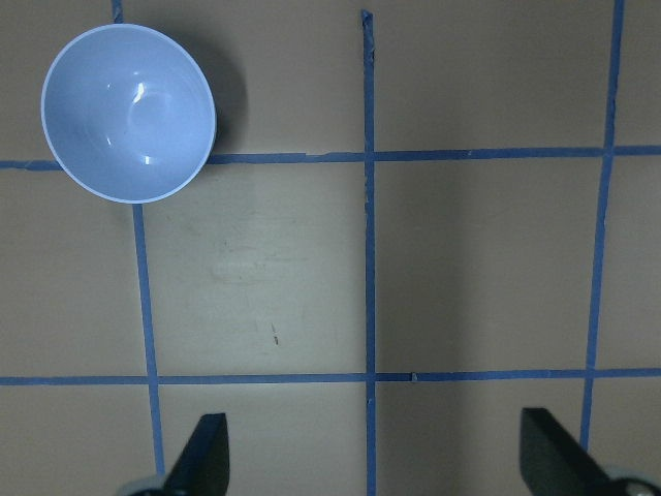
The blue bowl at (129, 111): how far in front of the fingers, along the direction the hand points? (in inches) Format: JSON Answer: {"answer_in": 12.7}
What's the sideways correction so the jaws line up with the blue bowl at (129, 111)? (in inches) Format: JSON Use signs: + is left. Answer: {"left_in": 8.4}
